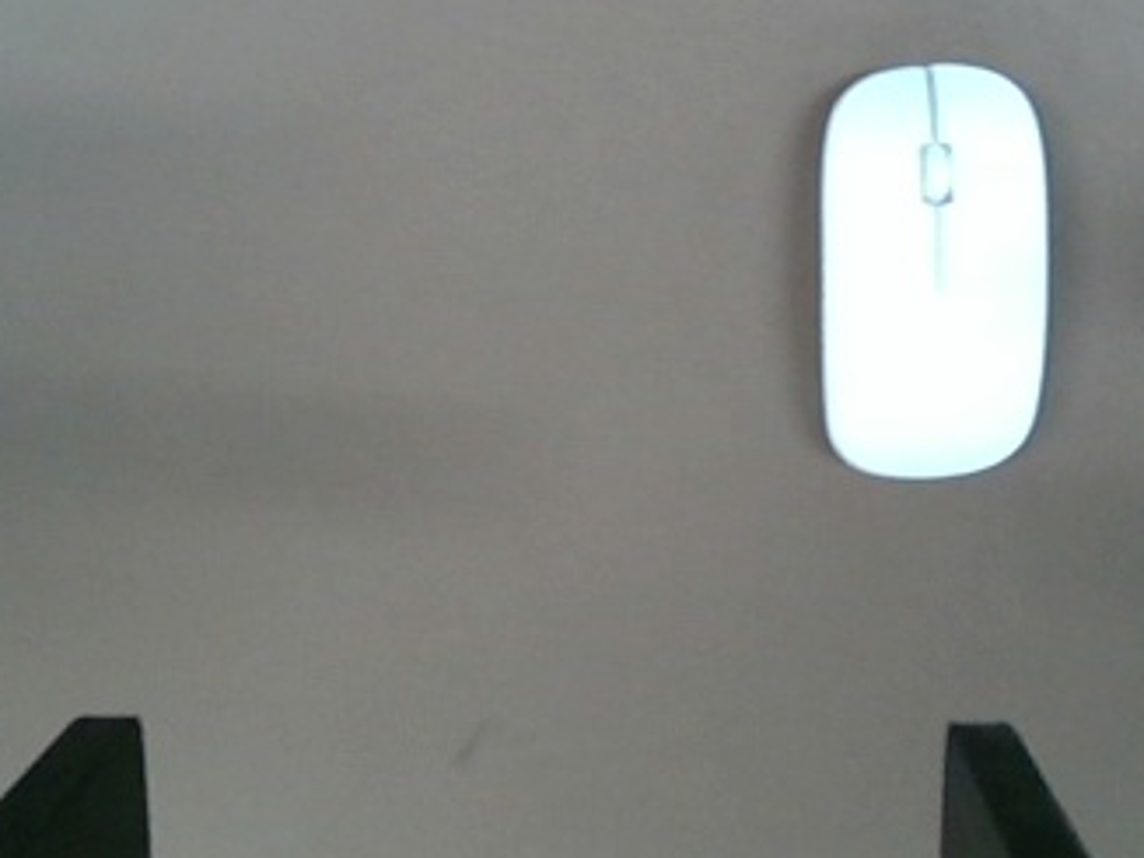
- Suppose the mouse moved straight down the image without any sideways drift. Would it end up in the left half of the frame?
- no
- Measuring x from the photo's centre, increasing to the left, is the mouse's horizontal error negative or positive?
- negative
